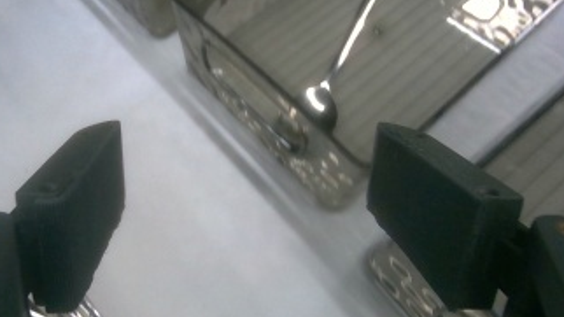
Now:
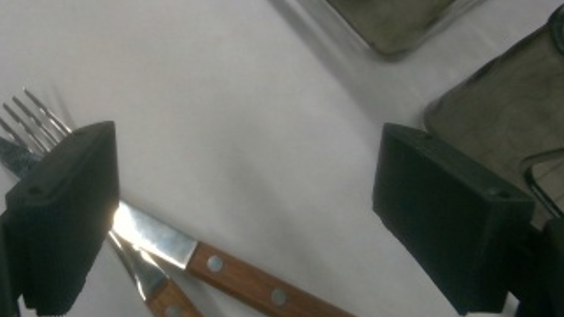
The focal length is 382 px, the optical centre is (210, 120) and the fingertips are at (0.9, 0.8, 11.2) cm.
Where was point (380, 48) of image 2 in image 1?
[327, 203]
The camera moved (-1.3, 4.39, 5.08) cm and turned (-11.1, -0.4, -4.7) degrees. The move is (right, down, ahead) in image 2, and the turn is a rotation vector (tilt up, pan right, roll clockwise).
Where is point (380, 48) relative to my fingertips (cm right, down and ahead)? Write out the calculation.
In image 1: (327, 203)
Lens distortion: small
Without the rotation = (327, 203) rotated by (11.1, 0.4, 4.7) degrees = (323, 137)
Parallax in y = 137 - 48 = 89 px
Pixels from centre = 137 - 120 = 17 px
Depth = (focal length * move down - pixels from centre * move ahead) / parallax = (382 * 4.39 - 17 * 5.08) / 89 = (1676.98 - 86.36) / 89 = 1590.62 / 89 = 17.9 cm
Right of the camera = (x - centre x) * depth / focal length = (380 - 210) * 17.9 / 382 = 8.0 cm
Down from the camera = (y - centre y) * depth / focal length = (48 - 120) * 17.9 / 382 = -3.4 cm
Offset = (right, down, depth) - fingertips = (8.0, -3.4, 17.9) - (0.9, 0.8, 11.2) = (7.1, -4.2, 6.7) cm
If I closed now, would that point be between the fingertips? no
